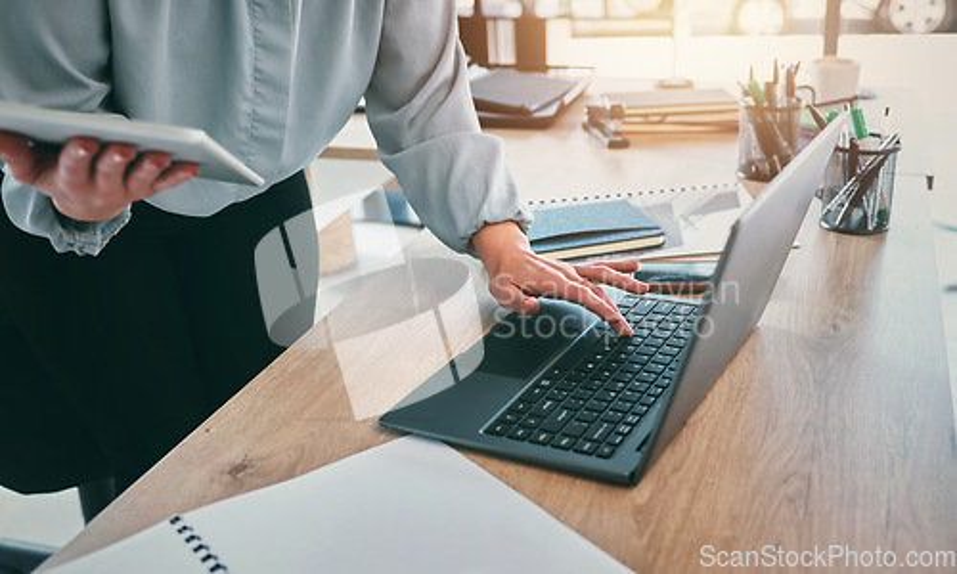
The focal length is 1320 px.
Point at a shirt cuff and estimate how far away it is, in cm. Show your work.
Location: (87, 232)
Edge pixels: (50, 242), (129, 220)
Apparent size = sqrt((129 - 50)^2 + (242 - 220)^2) = 82 px
Actual size: about 7.5 cm
Distance = focal length * actual size / apparent size = 1320 * 7.5 / 82 = 120.7 cm
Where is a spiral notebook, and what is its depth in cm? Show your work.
Location: (674, 217)
Edge pixels: (531, 209), (737, 217)
Apparent size = sqrt((737 - 531)^2 + (217 - 209)^2) = 206 px
Actual size: about 24.2 cm
Distance = focal length * actual size / apparent size = 1320 * 24.2 / 206 = 155.1 cm
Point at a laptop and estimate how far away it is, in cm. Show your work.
Location: (605, 372)
Edge pixels: (456, 444), (843, 127)
Apparent size = sqrt((843 - 456)^2 + (444 - 127)^2) = 500 px
Actual size: about 43.4 cm
Distance = focal length * actual size / apparent size = 1320 * 43.4 / 500 = 114.6 cm
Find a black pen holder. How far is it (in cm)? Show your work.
Location: (858, 190)
Edge pixels: (843, 232), (879, 136)
Apparent size = sqrt((879 - 843)^2 + (232 - 136)^2) = 103 px
Actual size: about 11.6 cm
Distance = focal length * actual size / apparent size = 1320 * 11.6 / 103 = 148.7 cm
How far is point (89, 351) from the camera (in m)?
1.445
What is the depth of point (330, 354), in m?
1.258
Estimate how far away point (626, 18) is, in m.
2.213
